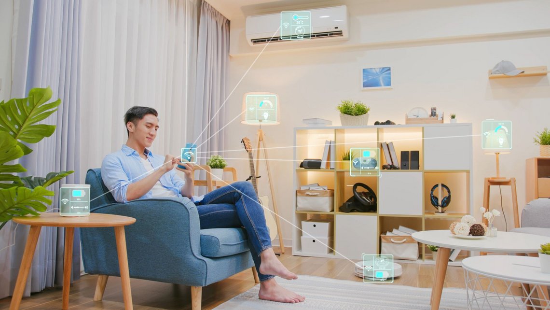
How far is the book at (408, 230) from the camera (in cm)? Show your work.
Endpoints: (399, 225), (417, 231)
Real size ~ 16.0 cm
Size in pixels = sqrt((417 - 399)**2 + (231 - 225)**2) = 19 px
Focal length ~ 430 px
Distance = focal length * real size / size in pixels = 430 * 16.0 / 19 = 362.1 cm
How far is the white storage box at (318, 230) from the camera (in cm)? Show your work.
Endpoints: (301, 228), (332, 229)
Real size ~ 27.6 cm
Size in pixels = sqrt((332 - 301)**2 + (229 - 228)**2) = 31 px
Distance = focal length * real size / size in pixels = 430 * 27.6 / 31 = 382.8 cm
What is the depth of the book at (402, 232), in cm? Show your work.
Endpoints: (392, 231), (411, 234)
Real size ~ 16.4 cm
Size in pixels = sqrt((411 - 392)**2 + (234 - 231)**2) = 19 px
Distance = focal length * real size / size in pixels = 430 * 16.4 / 19 = 371.2 cm
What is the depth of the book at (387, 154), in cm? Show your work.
Endpoints: (383, 141), (389, 164)
Real size ~ 20.6 cm
Size in pixels = sqrt((389 - 383)**2 + (164 - 141)**2) = 24 px
Distance = focal length * real size / size in pixels = 430 * 20.6 / 24 = 369.1 cm
